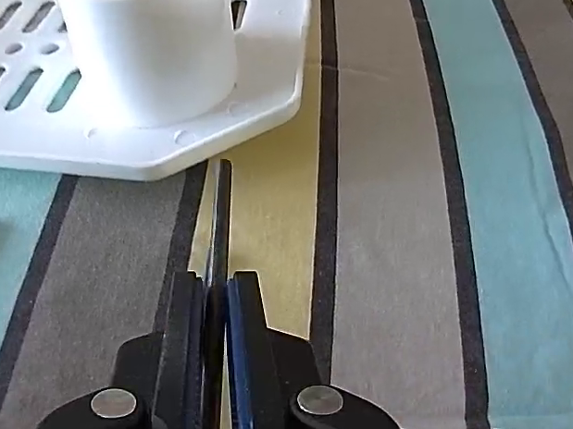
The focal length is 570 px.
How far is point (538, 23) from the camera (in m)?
0.280
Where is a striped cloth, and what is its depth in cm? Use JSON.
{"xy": [471, 221], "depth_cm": 20.0}
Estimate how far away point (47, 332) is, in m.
0.185
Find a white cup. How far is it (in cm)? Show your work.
Position in the image: (157, 58)
Edges: (70, 36), (231, 17)
Size in pixels = √((231 − 70)² + (36 − 17)²) = 162 px
Real size ≈ 6.2 cm
Distance = focal length × real size ÷ size in pixels = 570 × 6.2 ÷ 162 = 21.8 cm
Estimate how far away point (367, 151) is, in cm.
22.9
